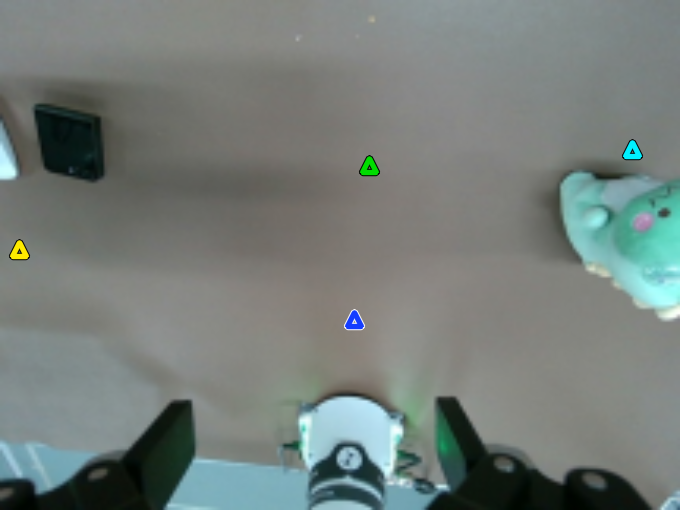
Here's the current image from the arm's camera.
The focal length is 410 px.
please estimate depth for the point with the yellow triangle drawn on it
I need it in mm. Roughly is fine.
616
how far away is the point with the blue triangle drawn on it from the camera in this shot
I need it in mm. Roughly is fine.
632
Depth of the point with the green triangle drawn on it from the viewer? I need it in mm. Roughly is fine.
509
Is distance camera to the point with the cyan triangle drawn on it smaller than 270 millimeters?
nope
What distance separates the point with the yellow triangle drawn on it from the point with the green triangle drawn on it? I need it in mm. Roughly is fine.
542
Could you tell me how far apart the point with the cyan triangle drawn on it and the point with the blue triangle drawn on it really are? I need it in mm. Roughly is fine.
420
